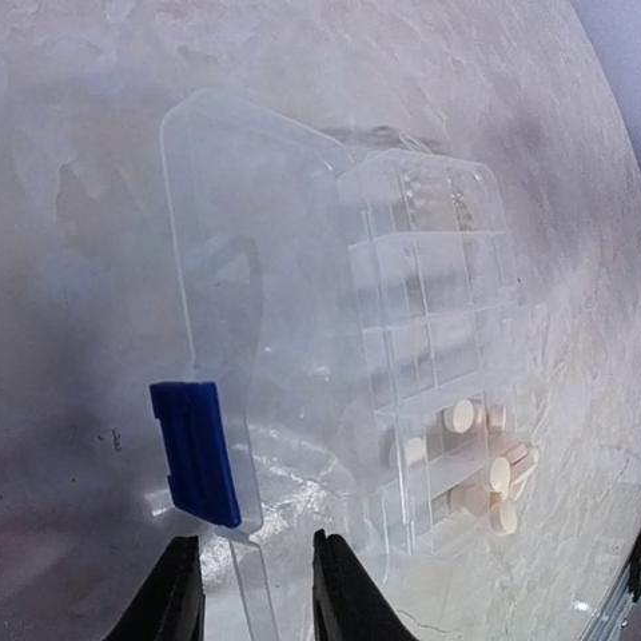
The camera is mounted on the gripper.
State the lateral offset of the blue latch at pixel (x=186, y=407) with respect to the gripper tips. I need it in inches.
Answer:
0.6 in to the left, more or less.
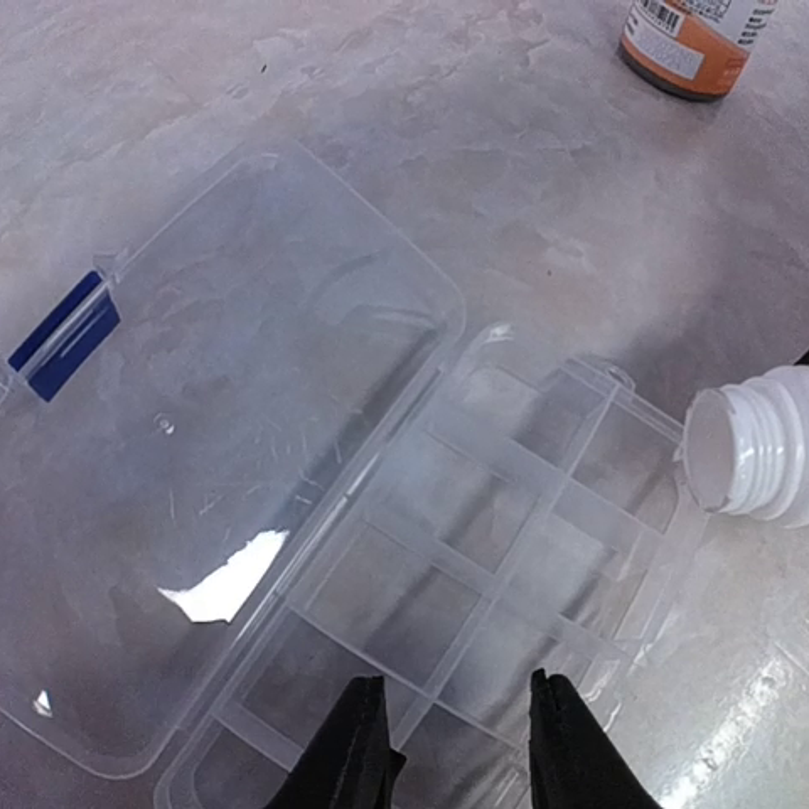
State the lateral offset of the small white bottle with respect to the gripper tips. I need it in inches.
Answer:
2.4 in to the right, more or less.
